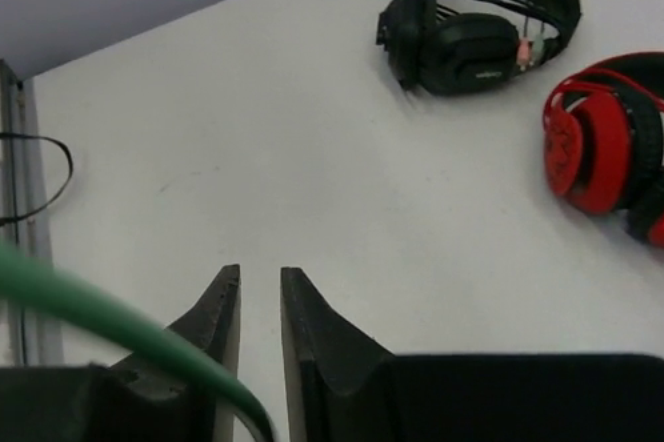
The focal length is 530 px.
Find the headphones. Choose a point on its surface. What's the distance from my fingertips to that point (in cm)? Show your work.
Where the fingertips would meet: at (259, 279), depth ~ 14.9 cm
Headphones: at (442, 49), depth ~ 44.5 cm
Forward = object depth - fingertip depth = 44.5 - 14.9 = 29.6 cm
Right of the fingertips ~ 15.1 cm
Down from the fingertips ~ -14.9 cm
Total distance = sqrt(forward**2 + right**2 + down**2) = sqrt(29.6**2 + 15.1**2 + (-14.9)**2) = 36.4 cm
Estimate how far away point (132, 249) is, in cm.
46.4
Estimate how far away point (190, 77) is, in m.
0.59
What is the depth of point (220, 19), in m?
0.64
